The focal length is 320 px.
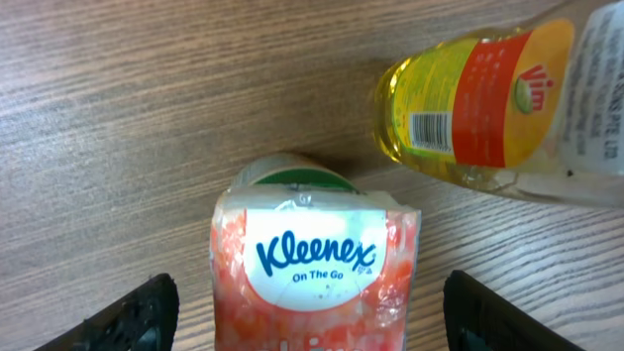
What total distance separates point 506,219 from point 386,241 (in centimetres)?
18.4

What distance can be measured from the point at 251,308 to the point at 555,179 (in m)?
0.08

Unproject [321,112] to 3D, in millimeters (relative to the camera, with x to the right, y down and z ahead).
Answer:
(5, -36, 185)

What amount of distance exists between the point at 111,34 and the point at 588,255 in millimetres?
349

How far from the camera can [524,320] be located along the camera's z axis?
0.06 metres

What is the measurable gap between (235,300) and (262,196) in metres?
0.03

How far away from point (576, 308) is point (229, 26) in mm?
323

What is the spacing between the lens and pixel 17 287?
0.561 feet

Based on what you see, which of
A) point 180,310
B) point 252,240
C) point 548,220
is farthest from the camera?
point 548,220

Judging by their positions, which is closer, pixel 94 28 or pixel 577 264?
pixel 94 28

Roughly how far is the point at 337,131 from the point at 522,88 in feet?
0.36

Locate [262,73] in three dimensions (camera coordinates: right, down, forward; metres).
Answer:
(-0.027, -0.055, 0.176)

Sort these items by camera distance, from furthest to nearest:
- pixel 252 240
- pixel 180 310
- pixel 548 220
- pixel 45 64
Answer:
pixel 548 220 > pixel 180 310 > pixel 45 64 > pixel 252 240

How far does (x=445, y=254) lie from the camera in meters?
0.22

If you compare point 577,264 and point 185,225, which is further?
point 577,264

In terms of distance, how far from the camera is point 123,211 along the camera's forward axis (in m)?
0.17

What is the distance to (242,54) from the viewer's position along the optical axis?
0.17m

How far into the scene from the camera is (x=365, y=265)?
8.0cm

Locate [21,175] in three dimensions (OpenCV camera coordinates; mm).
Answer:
(-149, 0, 163)

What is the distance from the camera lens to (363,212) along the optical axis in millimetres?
81

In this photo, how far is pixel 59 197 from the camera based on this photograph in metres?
0.17

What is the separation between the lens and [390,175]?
0.20 m

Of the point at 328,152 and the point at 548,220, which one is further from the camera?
the point at 548,220
